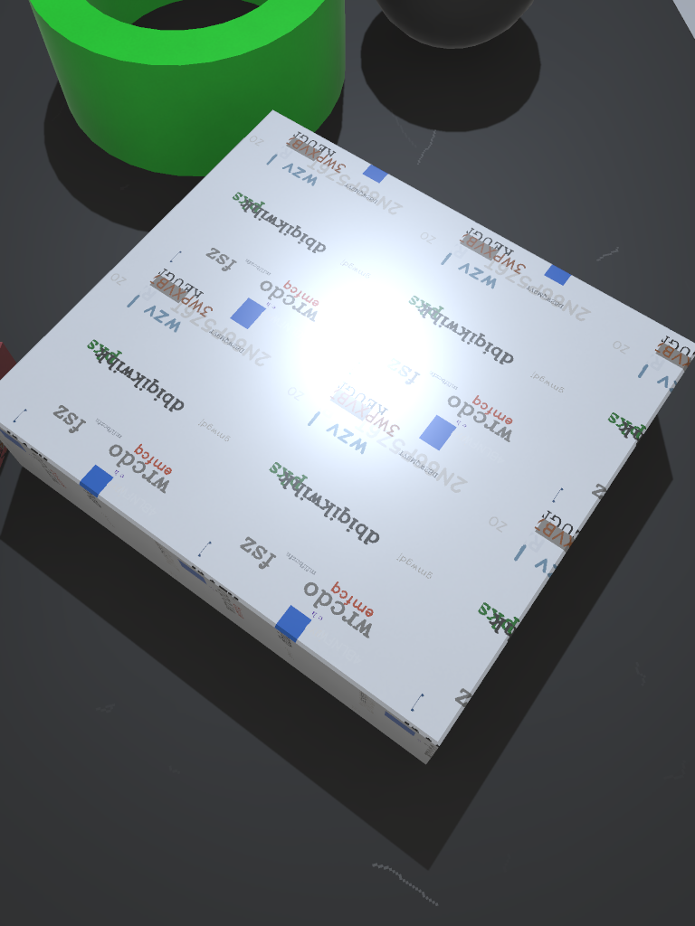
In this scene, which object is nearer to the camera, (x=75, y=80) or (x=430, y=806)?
(x=430, y=806)

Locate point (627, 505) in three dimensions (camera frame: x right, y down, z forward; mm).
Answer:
(83, 13, 263)

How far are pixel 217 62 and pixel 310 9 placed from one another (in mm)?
36

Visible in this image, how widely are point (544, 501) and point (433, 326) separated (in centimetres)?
5.7

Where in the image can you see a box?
(343, 420)

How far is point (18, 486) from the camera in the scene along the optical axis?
0.267 meters

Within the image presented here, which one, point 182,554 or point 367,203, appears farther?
point 367,203

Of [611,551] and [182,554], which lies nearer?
[182,554]

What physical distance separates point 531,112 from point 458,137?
0.030 meters

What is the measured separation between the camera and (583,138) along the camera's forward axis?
12.66 inches

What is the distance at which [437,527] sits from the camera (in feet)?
0.720

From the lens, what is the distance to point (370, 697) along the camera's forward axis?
0.204m

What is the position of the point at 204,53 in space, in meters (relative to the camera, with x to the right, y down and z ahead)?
(-0.044, -0.125, 0.274)

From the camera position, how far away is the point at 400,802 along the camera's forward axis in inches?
9.06

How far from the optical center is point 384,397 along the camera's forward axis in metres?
0.235

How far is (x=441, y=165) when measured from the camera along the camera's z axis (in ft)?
1.039

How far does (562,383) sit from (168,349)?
0.105 m

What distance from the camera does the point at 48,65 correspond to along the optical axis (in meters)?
0.338
